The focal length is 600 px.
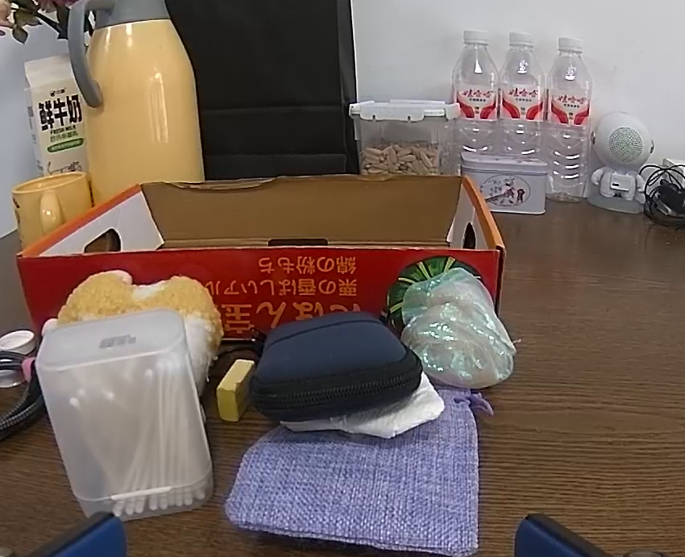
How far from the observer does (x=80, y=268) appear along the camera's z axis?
0.378 meters

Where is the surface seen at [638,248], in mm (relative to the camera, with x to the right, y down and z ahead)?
(321, -42, 599)

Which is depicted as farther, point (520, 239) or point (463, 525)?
point (520, 239)

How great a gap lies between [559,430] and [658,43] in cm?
68.6

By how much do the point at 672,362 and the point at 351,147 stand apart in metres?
0.494

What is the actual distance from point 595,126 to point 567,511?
0.651 meters

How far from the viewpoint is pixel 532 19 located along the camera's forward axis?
2.458 feet

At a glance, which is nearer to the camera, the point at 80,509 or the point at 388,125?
the point at 80,509

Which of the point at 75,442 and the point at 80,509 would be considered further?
the point at 80,509

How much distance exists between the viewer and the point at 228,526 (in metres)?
0.239

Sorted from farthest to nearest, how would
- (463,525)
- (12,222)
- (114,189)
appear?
(12,222), (114,189), (463,525)

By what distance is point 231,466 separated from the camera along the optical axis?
0.278 meters

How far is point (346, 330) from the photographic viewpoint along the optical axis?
0.275 m

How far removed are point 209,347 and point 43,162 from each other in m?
0.553

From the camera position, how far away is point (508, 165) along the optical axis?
2.293 feet

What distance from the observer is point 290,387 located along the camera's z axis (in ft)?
0.791

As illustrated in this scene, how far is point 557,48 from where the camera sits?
0.757m

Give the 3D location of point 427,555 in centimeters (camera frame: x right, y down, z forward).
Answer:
(3.5, 11.0, 22.0)

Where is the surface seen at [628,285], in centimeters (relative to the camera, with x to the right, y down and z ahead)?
(25.5, -0.1, 49.6)

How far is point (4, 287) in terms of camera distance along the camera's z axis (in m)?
0.541

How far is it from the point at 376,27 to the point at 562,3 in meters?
0.261

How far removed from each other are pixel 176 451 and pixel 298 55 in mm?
591

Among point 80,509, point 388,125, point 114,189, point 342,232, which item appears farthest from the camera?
point 388,125
